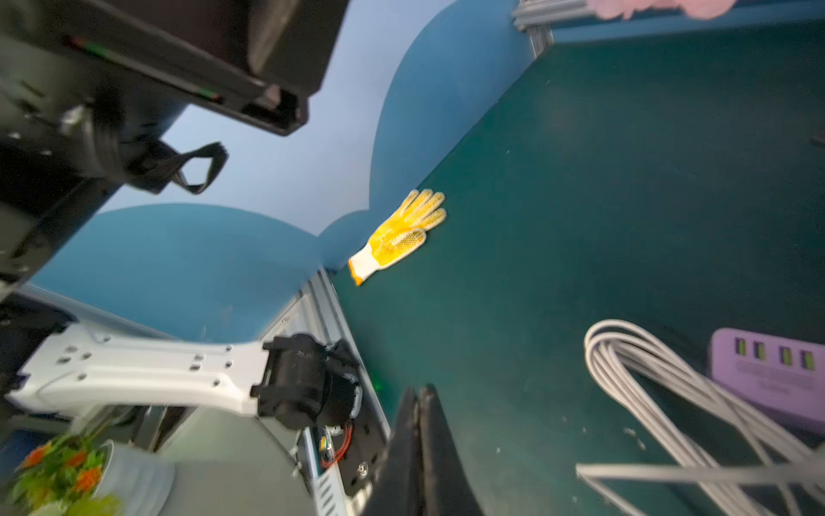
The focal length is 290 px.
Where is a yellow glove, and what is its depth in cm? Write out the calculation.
Pixel: (400, 234)
Edge pixels: (356, 283), (440, 192)
Size in pixels = sqrt((440 - 356)^2 + (283 - 192)^2) = 124 px
Actual size: about 23.9 cm
Depth = focal length * actual size / size in pixels = 290 * 23.9 / 124 = 55.9 cm
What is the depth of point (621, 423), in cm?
25.9
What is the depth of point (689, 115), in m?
0.384
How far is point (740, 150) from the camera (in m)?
0.326
